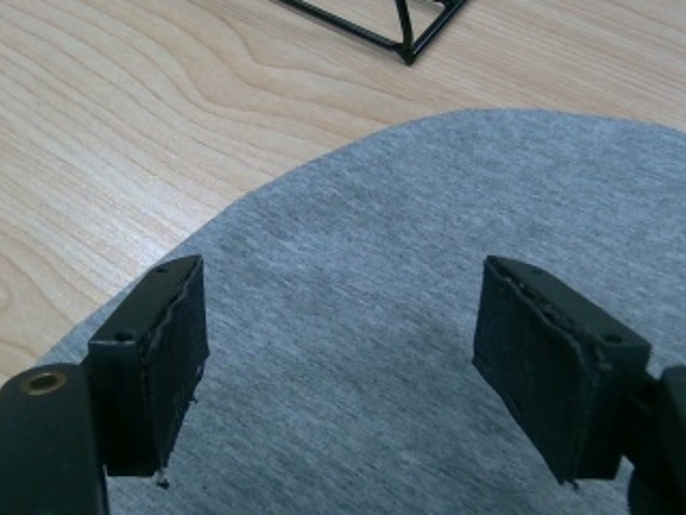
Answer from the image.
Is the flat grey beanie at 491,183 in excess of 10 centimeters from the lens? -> Yes.
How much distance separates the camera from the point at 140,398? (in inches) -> Close to 2.4 inches.
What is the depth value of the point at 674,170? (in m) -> I'd estimate 0.149 meters.
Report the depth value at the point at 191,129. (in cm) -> Estimated at 15.7 centimeters.
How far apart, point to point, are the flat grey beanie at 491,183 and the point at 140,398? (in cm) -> Straight line: 11.9 centimeters.
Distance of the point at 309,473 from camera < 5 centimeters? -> No.
